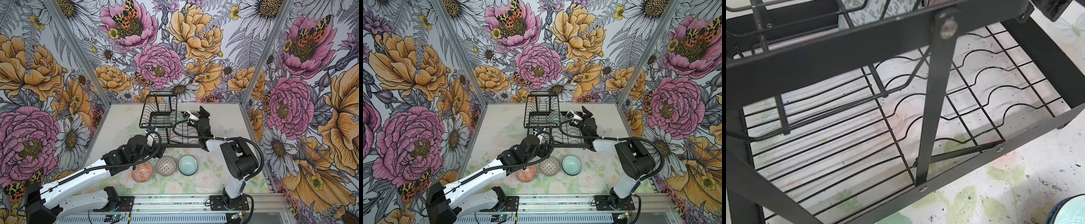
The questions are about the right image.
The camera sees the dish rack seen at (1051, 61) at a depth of 35.1 cm.
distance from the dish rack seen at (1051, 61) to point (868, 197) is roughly 30.9 cm
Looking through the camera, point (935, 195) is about 30.9 cm away.
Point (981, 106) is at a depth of 34.7 cm.
